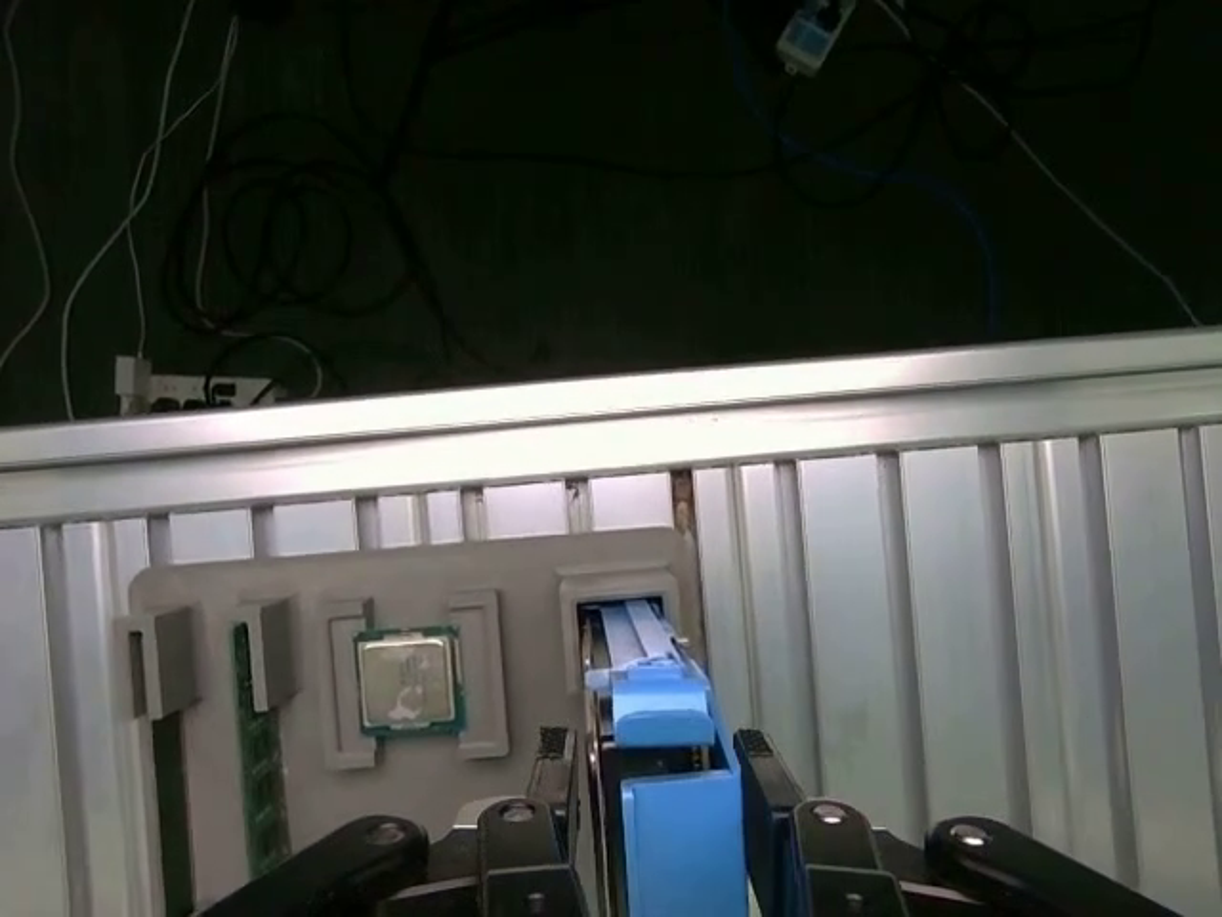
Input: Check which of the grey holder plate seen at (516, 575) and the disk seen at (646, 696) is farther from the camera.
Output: the grey holder plate
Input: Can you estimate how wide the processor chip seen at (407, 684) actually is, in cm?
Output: roughly 3.6 centimetres
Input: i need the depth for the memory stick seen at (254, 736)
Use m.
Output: roughly 0.256 metres
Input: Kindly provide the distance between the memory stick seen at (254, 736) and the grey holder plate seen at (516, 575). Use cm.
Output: roughly 10.4 centimetres
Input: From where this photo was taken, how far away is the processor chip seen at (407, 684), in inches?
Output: roughly 10.4 inches
